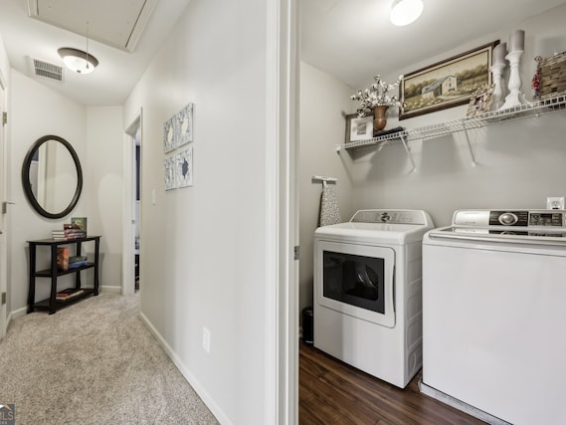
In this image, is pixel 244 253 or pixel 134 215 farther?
pixel 134 215

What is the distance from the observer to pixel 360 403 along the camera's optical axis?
150cm

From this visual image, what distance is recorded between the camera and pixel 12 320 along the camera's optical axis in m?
2.34

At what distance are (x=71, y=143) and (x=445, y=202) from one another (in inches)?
161

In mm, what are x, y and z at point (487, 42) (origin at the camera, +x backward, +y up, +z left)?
(-1995, 1269, -1520)

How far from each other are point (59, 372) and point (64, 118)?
2.78 m

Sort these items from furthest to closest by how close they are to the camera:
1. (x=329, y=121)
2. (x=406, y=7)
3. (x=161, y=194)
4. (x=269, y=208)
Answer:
1. (x=329, y=121)
2. (x=161, y=194)
3. (x=406, y=7)
4. (x=269, y=208)

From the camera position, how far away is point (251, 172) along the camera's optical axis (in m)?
1.13

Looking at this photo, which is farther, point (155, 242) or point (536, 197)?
point (155, 242)

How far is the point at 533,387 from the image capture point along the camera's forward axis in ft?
4.22

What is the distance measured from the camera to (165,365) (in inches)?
69.5

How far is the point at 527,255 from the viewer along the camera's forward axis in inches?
51.4

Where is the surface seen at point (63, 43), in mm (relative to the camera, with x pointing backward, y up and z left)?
(-2008, 1396, 1822)

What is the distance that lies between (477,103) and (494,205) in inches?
29.2

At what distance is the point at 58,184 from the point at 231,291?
299 centimetres

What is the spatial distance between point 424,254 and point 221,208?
4.12ft

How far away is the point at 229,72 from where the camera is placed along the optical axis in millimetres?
1268

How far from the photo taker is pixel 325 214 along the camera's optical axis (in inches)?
94.1

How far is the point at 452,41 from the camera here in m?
2.09

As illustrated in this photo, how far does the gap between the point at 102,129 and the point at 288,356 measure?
368 centimetres

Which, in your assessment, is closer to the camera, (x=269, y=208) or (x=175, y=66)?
(x=269, y=208)

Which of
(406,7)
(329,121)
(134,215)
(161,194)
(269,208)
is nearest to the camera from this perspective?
(269,208)

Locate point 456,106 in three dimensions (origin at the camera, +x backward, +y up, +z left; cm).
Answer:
(-214, 85, -138)
